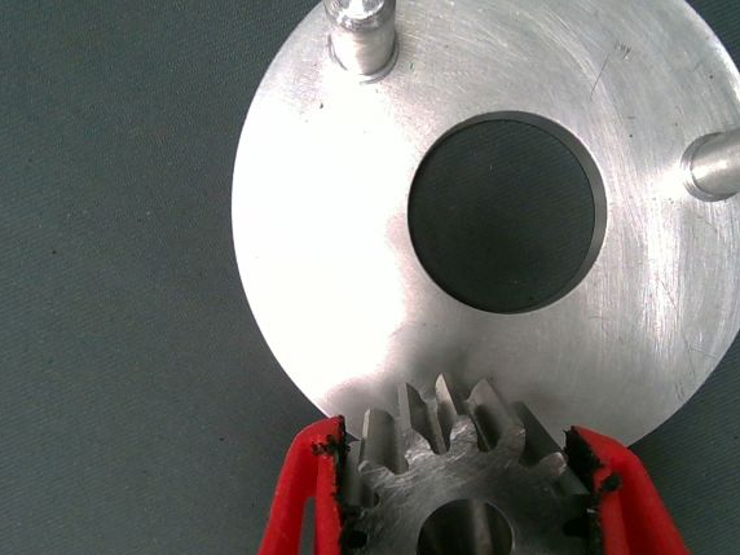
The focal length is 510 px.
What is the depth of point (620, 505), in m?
0.08
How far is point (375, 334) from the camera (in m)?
0.12
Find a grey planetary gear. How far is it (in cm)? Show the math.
Pixel: (462, 488)
Endpoints: (344, 498), (585, 498)
Span in pixels = 585 - 344 = 241 px
Real span ~ 3.8 cm
Depth = focal length * real span / span in pixels = 510 * 3.8 / 241 = 8.0 cm
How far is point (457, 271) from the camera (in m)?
0.13
